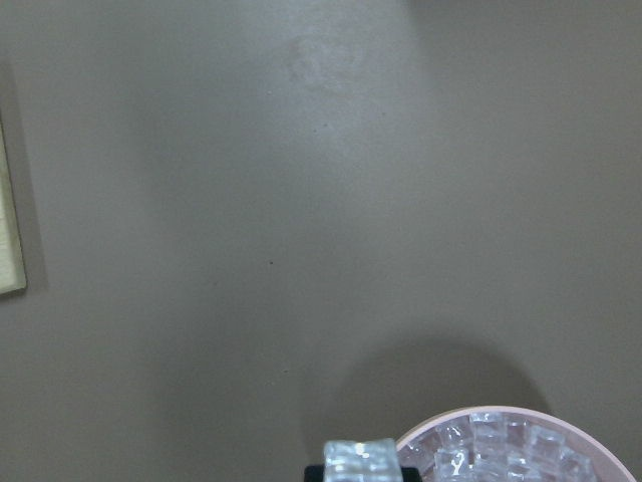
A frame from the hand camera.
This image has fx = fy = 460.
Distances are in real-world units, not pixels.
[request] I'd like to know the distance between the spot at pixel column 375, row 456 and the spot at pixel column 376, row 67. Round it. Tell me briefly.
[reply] Around 15 inches.
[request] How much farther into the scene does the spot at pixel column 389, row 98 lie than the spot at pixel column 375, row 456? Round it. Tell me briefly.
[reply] The gap is 12 inches.
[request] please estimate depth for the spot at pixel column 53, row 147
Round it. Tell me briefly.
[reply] 18 inches from the camera.
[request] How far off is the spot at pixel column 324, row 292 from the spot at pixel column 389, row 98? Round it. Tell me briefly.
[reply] It comes to 8 inches.
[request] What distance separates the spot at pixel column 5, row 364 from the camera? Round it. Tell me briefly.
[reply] I'd say 17 inches.
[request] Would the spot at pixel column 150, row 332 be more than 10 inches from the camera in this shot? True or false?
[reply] true
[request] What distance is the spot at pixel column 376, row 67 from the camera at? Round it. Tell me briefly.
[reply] It's roughly 17 inches from the lens.
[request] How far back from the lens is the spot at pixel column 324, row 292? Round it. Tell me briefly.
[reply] About 16 inches.
